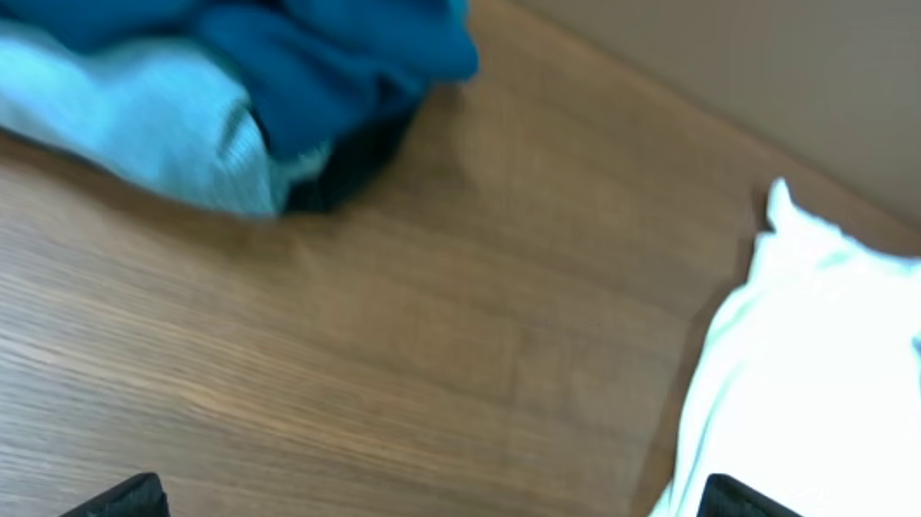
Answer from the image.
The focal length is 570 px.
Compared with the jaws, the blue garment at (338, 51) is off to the left.
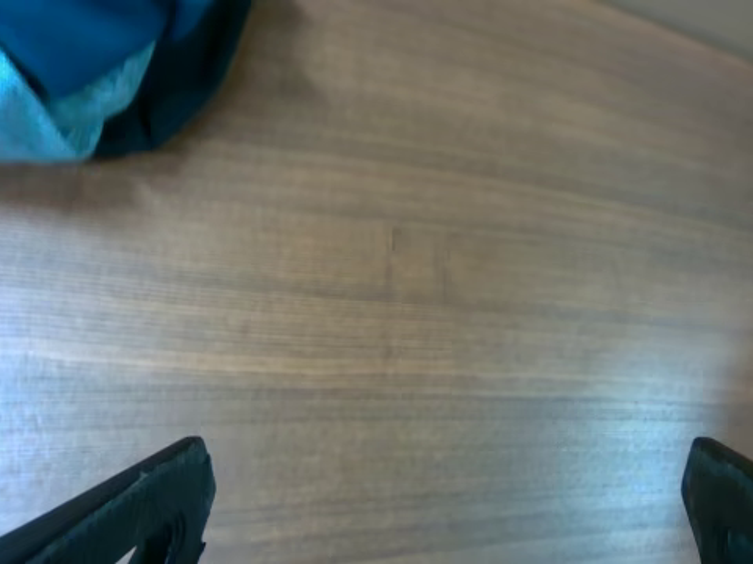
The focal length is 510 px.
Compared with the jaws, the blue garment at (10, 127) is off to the left.
